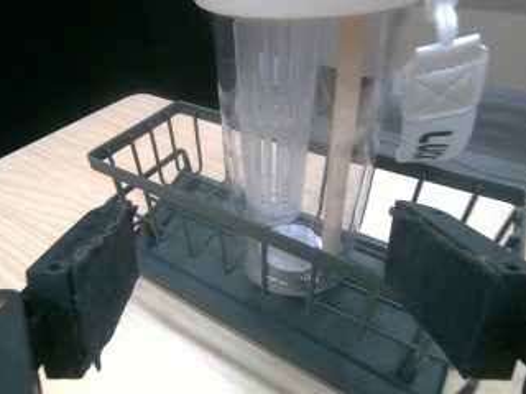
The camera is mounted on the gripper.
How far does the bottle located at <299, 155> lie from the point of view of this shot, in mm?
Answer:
Maybe 144 millimeters.
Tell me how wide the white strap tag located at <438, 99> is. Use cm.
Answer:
roughly 3 centimeters
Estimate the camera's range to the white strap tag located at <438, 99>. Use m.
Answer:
It's 0.13 meters away.
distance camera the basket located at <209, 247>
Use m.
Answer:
I'd say 0.26 meters.
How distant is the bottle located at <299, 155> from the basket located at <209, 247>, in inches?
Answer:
Somewhere around 5 inches.
